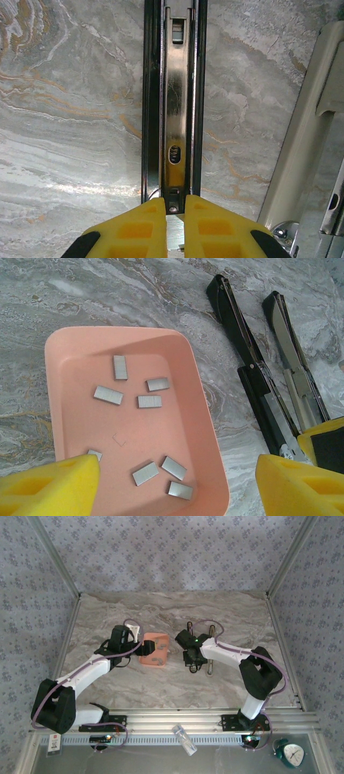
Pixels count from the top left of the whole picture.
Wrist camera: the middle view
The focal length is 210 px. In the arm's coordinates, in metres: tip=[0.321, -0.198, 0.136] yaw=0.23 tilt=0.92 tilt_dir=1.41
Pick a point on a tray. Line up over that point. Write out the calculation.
Tray: at (64, 346)
Spot straight below the gripper: (120, 468)
Offset right in the image ≈ -0.063 m
Offset up in the image ≈ 0.098 m
Image right, in the arm's axes = (cos(yaw), sin(yaw)) = (cos(0.23), sin(0.23)) = (0.974, 0.228)
Image up, in the arm's axes = (-sin(yaw), cos(yaw)) = (-0.228, 0.974)
Move = offset right × image right + offset up × image up = -0.063 × (0.974, 0.228) + 0.098 × (-0.228, 0.974) = (-0.084, 0.081) m
New position = tip + move = (0.321, -0.198) + (-0.084, 0.081) = (0.237, -0.117) m
Distance to move = √((-0.084)² + 0.081²) = 0.117 m
Lined up to begin with (within 0.02 m)? 0.117 ≥ 0.02, so no
